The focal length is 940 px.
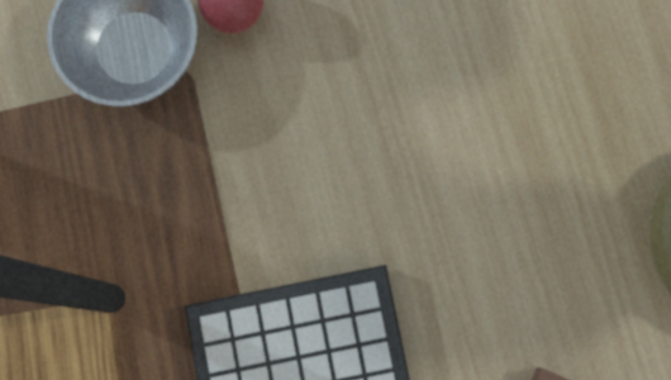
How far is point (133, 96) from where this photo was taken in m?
0.613

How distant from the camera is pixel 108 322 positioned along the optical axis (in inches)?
23.48

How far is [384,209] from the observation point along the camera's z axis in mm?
610

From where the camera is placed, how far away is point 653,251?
0.589 metres

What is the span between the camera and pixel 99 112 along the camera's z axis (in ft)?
2.061

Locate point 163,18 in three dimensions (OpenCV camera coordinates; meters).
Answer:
(-0.115, -0.115, 0.631)

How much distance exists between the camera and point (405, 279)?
602mm

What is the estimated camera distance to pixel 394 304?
586mm

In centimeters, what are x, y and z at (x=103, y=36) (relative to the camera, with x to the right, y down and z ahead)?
(-15.5, -10.3, 63.3)

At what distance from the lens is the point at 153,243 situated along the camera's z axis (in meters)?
0.611

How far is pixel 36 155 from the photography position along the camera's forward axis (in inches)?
24.60
